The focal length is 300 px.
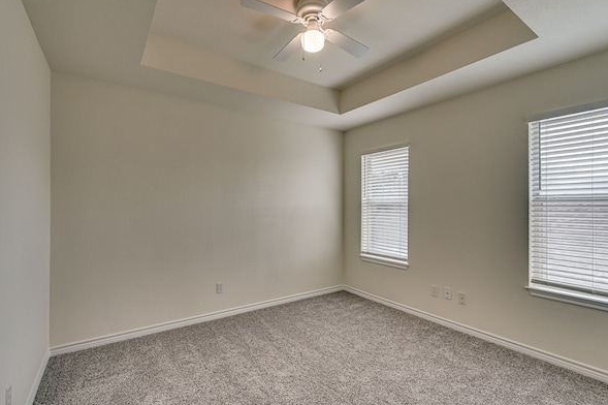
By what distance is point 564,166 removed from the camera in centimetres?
236

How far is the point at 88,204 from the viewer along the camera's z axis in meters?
2.74

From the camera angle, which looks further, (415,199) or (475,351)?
(415,199)

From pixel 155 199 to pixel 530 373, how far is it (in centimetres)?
362

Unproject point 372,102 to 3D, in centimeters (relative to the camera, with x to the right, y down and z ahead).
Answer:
(76, -110, 329)

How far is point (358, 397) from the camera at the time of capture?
1.99 meters

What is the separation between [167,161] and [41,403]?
210 centimetres

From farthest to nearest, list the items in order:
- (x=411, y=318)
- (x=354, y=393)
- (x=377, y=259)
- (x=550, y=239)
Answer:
(x=377, y=259) → (x=411, y=318) → (x=550, y=239) → (x=354, y=393)

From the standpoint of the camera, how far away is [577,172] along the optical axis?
7.51 feet

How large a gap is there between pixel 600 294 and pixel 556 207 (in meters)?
0.72

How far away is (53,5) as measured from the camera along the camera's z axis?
180 cm

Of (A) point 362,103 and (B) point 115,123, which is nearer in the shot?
(B) point 115,123

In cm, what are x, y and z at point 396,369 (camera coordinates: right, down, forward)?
(74, 133, 232)

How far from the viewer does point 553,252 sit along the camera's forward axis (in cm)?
243

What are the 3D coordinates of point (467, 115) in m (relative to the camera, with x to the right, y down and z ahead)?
(1.66, -0.89, 2.99)

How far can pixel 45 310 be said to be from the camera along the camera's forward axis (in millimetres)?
2442

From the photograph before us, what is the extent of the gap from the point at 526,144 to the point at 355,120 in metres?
1.99

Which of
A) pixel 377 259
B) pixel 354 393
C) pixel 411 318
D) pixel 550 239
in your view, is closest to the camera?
pixel 354 393

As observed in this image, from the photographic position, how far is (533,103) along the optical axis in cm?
251

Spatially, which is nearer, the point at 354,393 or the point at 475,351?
the point at 354,393

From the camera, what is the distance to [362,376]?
223 centimetres

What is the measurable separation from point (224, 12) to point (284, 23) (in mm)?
449

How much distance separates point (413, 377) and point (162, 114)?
3.31 metres
